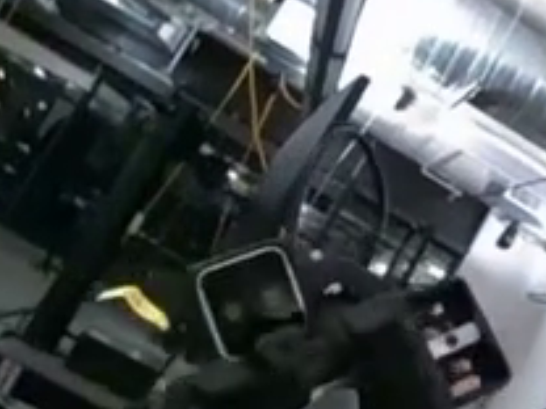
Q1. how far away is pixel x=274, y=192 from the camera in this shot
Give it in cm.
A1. 120

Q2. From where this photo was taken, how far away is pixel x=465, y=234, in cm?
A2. 547

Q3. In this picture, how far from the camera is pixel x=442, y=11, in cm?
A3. 445

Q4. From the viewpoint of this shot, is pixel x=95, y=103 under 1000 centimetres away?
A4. Yep.

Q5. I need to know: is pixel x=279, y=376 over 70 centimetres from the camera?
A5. Nope.

